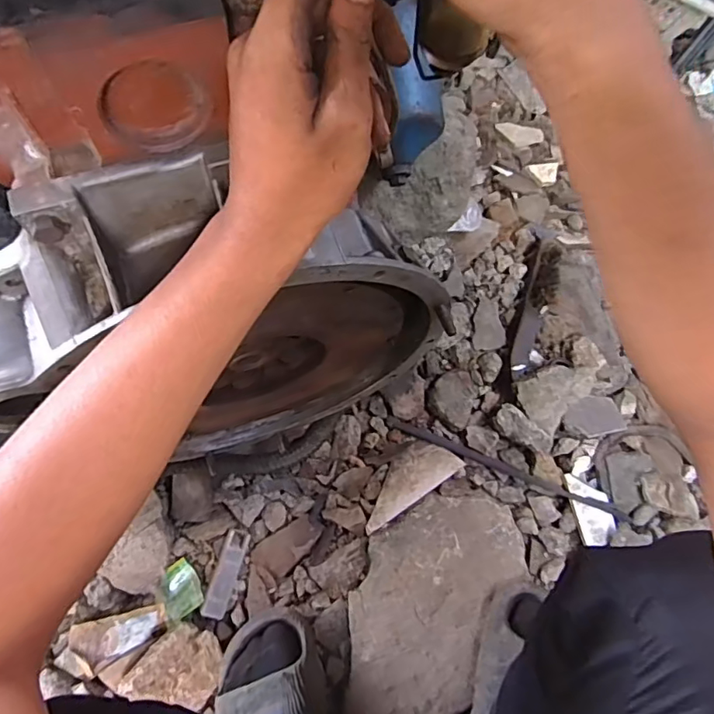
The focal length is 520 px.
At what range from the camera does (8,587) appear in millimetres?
212

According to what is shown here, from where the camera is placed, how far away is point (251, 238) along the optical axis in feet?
0.806

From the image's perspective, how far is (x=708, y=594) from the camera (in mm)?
274

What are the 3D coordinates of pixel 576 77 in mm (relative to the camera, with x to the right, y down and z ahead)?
(81, -103, 194)

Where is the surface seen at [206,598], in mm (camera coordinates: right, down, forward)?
(-178, 286, 620)

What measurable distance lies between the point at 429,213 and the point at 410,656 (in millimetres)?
508

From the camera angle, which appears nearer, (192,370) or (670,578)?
(192,370)

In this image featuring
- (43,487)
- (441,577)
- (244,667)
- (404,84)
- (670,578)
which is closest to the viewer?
(43,487)

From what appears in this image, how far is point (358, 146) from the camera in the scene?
23.4 cm

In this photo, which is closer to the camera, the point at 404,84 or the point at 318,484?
the point at 404,84

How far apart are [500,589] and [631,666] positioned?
1.123 feet

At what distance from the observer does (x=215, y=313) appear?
0.244 metres

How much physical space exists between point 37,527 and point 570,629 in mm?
316

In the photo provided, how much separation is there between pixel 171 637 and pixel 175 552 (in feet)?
0.306

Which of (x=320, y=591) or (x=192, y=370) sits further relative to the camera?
(x=320, y=591)

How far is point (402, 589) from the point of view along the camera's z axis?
624 mm

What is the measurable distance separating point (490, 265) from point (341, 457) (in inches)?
14.20

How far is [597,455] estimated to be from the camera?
683 mm

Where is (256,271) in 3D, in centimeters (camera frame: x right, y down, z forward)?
(-4.8, -4.1, 24.8)

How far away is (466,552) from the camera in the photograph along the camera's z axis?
642 millimetres

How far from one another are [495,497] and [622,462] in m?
0.170

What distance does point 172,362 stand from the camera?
0.786 feet

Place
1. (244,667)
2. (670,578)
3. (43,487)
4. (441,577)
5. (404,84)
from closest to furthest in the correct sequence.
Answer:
(43,487), (670,578), (404,84), (244,667), (441,577)
